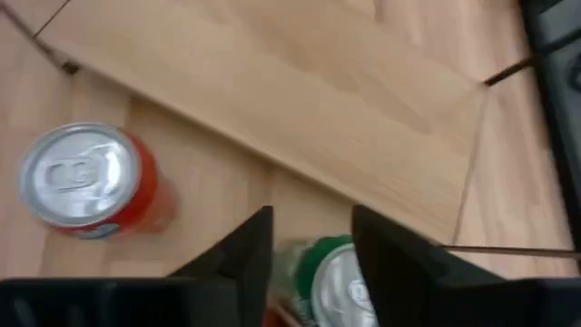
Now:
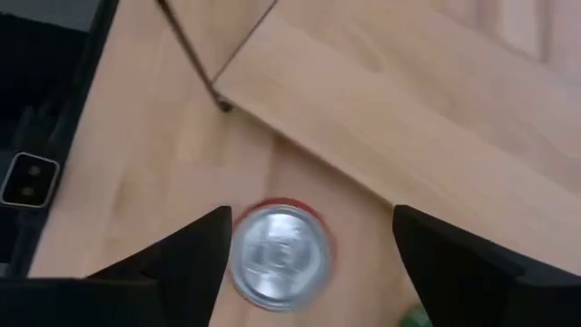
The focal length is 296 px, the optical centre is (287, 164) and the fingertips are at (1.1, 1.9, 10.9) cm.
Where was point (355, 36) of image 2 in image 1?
out of view
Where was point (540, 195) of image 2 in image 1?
[377, 129]
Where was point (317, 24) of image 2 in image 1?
out of view
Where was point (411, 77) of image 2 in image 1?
[258, 30]
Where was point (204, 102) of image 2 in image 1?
[44, 67]
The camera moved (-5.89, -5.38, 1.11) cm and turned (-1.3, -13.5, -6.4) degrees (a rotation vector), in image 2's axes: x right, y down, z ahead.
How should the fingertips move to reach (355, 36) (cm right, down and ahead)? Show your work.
Match in image 1: out of view, so can't triangulate
Depth ≈ 27.3 cm
Right of the camera = (x − centre x) × depth / focal length = (355 − 287) × 27.3 / 296 = 6.3 cm
Down from the camera = (y − centre y) × depth / focal length = (36 − 164) × 27.3 / 296 = -11.8 cm
From the fingertips = (right, down, depth) − fingertips = (6.3, -11.8, 27.3) − (1.1, 1.9, 10.9) = (5.2, -13.7, 16.4) cm
If I closed now, would that point be between the fingertips? no
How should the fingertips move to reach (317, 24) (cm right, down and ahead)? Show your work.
Match in image 1: out of view, so can't triangulate
Depth ≈ 27.2 cm
Right of the camera = (x − centre x) × depth / focal length = (317 − 287) × 27.2 / 296 = 2.8 cm
Down from the camera = (y − centre y) × depth / focal length = (24 − 164) × 27.2 / 296 = -12.9 cm
From the fingertips = (right, down, depth) − fingertips = (2.8, -12.9, 27.2) − (1.1, 1.9, 10.9) = (1.7, -14.8, 16.3) cm
If I closed now, would that point be between the fingertips? no
